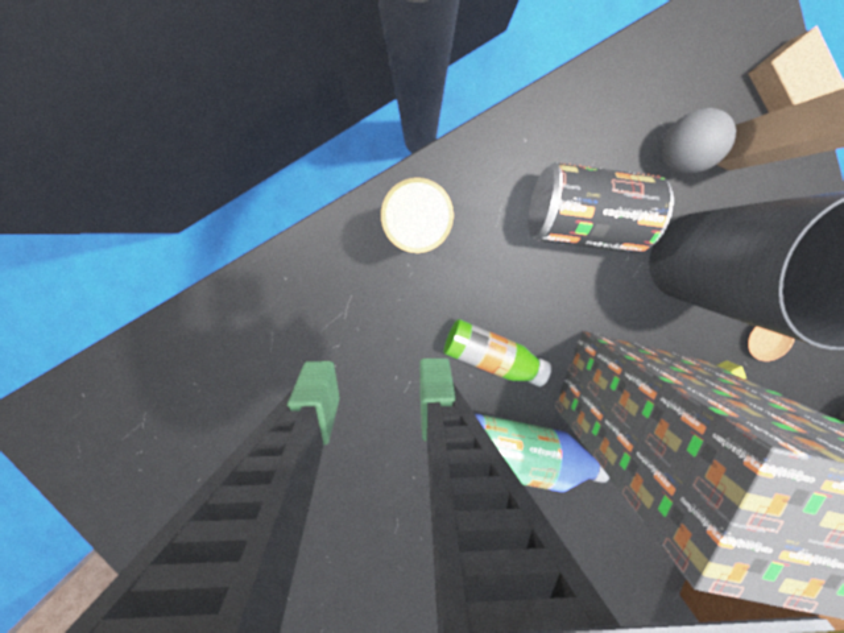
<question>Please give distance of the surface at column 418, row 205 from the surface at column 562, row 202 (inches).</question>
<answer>Around 6 inches.</answer>
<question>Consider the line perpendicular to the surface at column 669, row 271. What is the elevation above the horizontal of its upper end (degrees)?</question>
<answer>Around 4°.</answer>
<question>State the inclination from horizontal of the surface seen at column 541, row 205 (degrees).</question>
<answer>Around 90°.</answer>
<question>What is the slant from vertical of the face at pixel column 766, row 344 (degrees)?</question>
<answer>Around 89°.</answer>
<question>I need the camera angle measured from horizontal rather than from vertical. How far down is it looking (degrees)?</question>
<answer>Around 76°.</answer>
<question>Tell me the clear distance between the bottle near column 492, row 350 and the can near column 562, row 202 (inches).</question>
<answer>Around 4 inches.</answer>
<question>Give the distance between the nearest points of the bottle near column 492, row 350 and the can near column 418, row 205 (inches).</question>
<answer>Around 4 inches.</answer>
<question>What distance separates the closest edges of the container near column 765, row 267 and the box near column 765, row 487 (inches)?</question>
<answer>Around 2 inches.</answer>
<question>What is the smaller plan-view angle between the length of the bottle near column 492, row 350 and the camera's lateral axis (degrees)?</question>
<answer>Around 23°.</answer>
